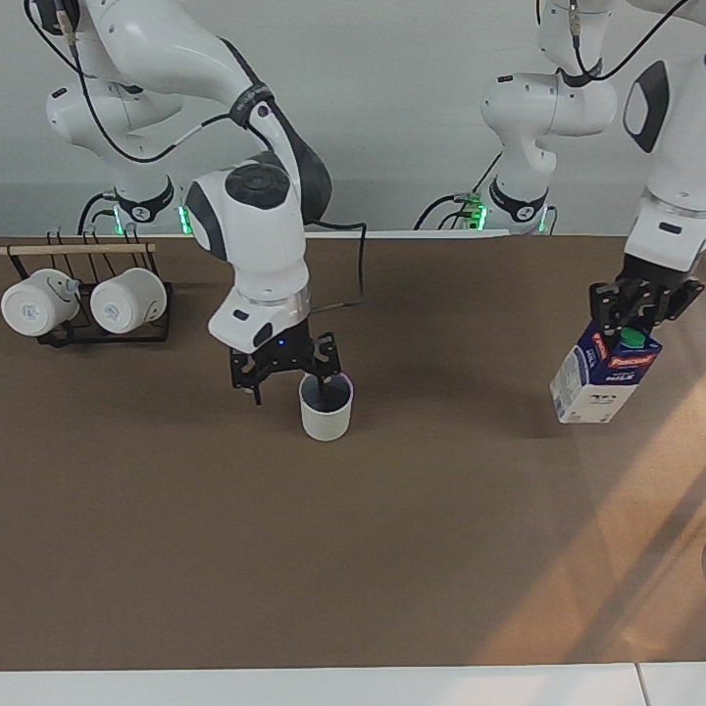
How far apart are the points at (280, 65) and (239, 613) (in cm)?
135.3
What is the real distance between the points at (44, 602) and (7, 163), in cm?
144.8
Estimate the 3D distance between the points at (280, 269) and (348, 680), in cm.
53.2
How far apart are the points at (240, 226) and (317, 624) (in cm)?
53.6
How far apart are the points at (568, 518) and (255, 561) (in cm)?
46.9
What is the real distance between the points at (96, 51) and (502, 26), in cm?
104.2
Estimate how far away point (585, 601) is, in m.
0.84
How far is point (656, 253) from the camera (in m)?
0.59
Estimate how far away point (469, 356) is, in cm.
108.1
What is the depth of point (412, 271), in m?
1.20
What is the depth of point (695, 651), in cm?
80.3
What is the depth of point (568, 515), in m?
0.91
